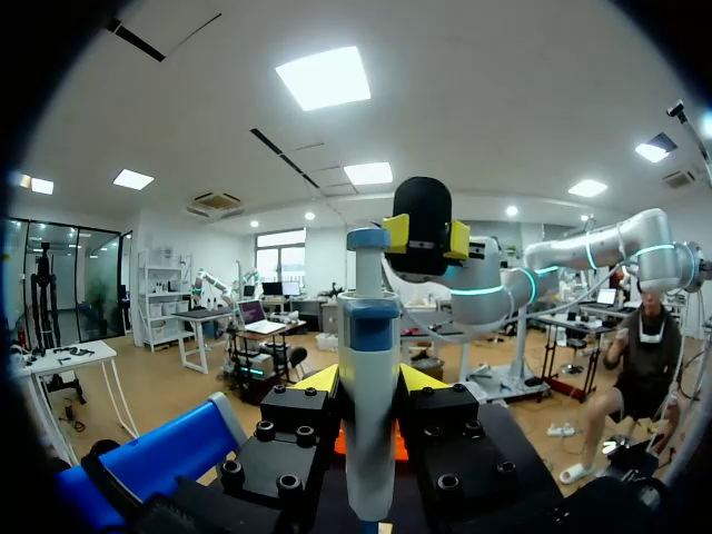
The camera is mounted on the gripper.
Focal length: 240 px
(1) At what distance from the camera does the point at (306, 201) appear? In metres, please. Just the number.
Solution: 3.92
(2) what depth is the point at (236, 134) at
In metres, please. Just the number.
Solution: 1.74
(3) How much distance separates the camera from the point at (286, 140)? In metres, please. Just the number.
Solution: 2.06
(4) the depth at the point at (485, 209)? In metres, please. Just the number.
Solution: 4.27
